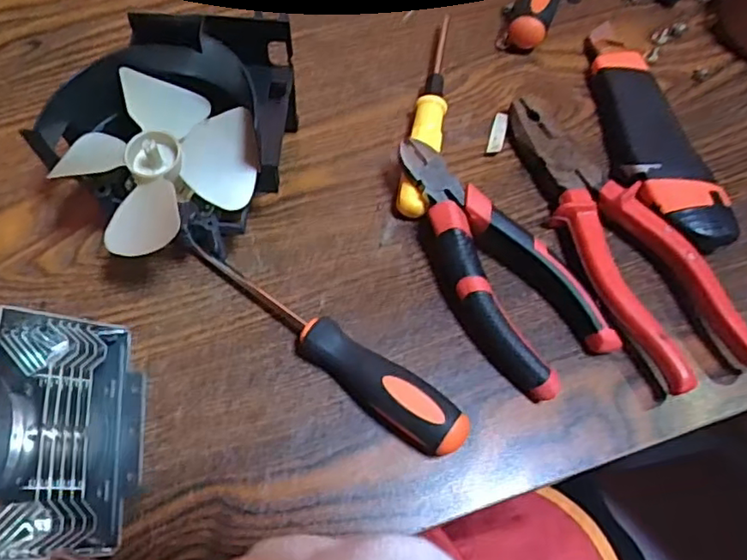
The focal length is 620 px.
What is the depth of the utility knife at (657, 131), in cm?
38.7
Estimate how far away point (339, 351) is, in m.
0.32
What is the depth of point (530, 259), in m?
0.33
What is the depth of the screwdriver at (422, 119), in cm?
40.0
